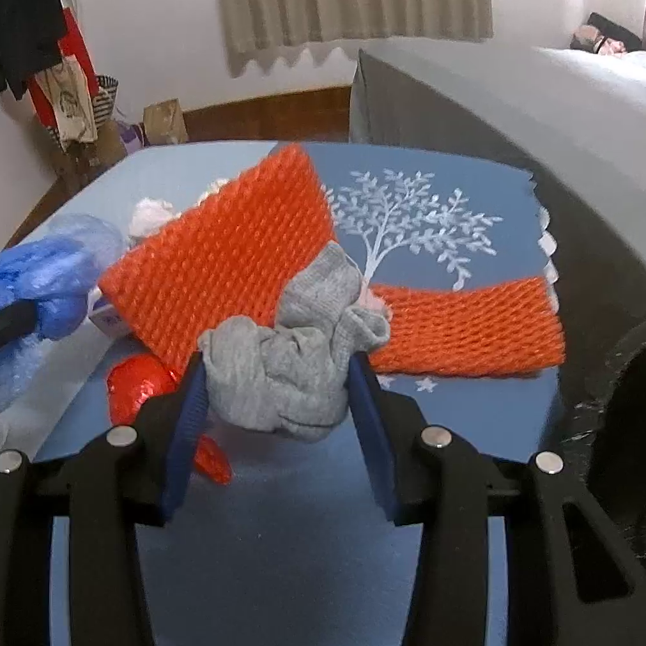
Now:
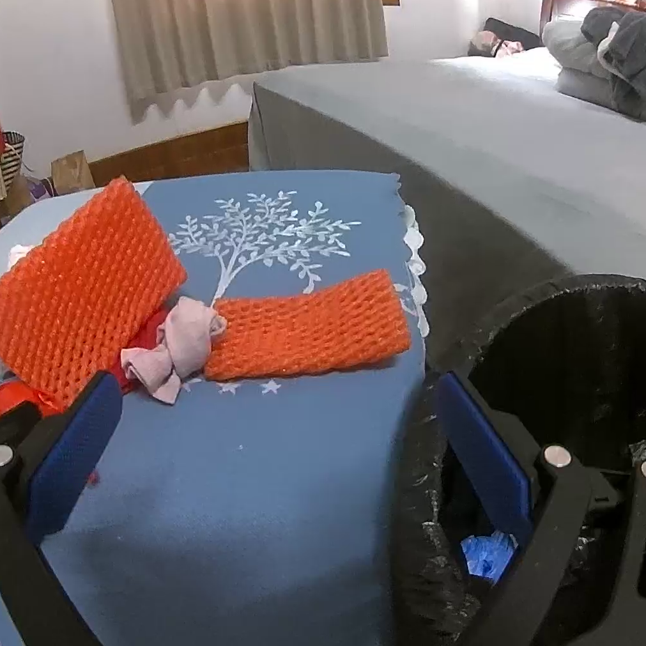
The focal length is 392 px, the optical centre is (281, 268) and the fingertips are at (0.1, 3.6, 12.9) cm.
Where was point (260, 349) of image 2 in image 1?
[420, 344]
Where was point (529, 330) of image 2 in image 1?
out of view
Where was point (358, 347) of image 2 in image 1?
[516, 356]
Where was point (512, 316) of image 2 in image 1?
[643, 344]
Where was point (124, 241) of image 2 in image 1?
[289, 213]
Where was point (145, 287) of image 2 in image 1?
[300, 263]
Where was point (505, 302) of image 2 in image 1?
[638, 328]
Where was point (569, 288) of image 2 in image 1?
out of view
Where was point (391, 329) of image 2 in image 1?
[548, 342]
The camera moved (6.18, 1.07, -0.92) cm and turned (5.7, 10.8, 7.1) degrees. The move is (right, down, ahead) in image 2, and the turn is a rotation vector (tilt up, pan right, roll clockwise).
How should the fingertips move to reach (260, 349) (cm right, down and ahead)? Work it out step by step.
Same point in image 1: (420, 344)
Lens distortion: too large to triangulate
Estimated depth ≈ 24.4 cm
Right of the camera = (x - centre x) × depth / focal length = (260 - 281) × 24.4 / 392 = -1.3 cm
Down from the camera = (y - centre y) × depth / focal length = (349 - 268) × 24.4 / 392 = 5.0 cm
From the fingertips = (right, down, depth) - fingertips = (-1.3, 5.0, 24.4) - (0.1, 3.6, 12.9) = (-1.4, 1.4, 11.5) cm
Is that point where the fingertips would close? no
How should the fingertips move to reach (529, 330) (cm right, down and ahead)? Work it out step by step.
Same point in image 1: out of view, so can't triangulate
Estimated depth ≈ 22.1 cm
Right of the camera ≈ 16.5 cm
Down from the camera ≈ 4.1 cm
From the fingertips = (right, down, depth) - fingertips = (16.5, 4.1, 22.1) - (0.1, 3.6, 12.9) = (16.4, 0.5, 9.2) cm
Is that point where the fingertips would close? no
